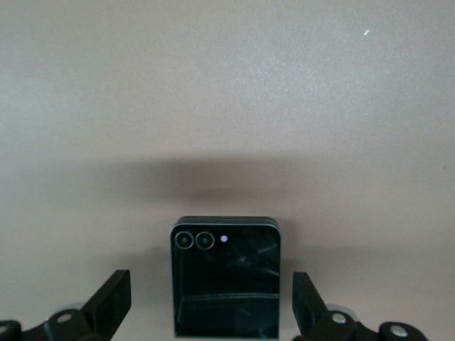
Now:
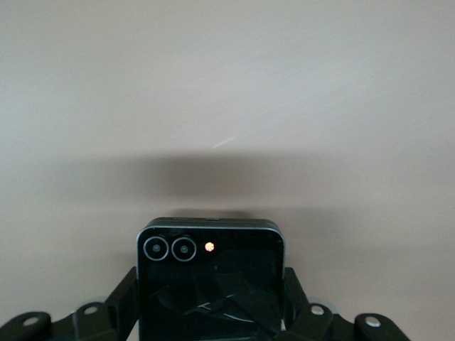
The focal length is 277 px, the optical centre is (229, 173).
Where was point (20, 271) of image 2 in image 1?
[139, 184]
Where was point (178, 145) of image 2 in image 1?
[319, 36]
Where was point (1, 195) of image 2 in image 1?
[122, 99]
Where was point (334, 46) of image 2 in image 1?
out of view
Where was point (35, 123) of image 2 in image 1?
[163, 16]
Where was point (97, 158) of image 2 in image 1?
[228, 53]
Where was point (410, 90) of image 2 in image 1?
out of view
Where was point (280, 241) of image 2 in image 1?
moved
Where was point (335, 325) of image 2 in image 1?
on the gripper
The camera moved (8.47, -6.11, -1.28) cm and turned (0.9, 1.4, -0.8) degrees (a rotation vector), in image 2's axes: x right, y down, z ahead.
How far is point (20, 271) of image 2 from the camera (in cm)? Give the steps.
Match in image 1: (139, 184)
Lens distortion: small
With the camera's turn undone = (139, 184) rotated by (-0.9, -1.4, 0.8) degrees = (131, 187)
Disparity in x = 131 - 20 = 111 px
Pixels from centre = 131 - 229 = -98 px
Depth = (focal length * move right - pixels from centre * move ahead) / disparity = (277 * 8.47 - (-98) * (-1.28)) / 111 = (2346.19 - 125.44) / 111 = 2220.75 / 111 = 20.0 cm
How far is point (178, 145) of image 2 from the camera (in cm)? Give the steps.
Match in image 1: (319, 36)
Lens distortion: small
With the camera's turn undone = (319, 36) rotated by (-0.9, -1.4, 0.8) degrees = (313, 44)
Disparity in x = 313 - 178 = 135 px
Pixels from centre = 313 - 229 = 84 px
Depth = (focal length * move right - pixels from centre * move ahead) / disparity = (277 * 8.47 - 84 * (-1.28)) / 135 = (2346.19 - (-107.52)) / 135 = 2453.71 / 135 = 18.2 cm
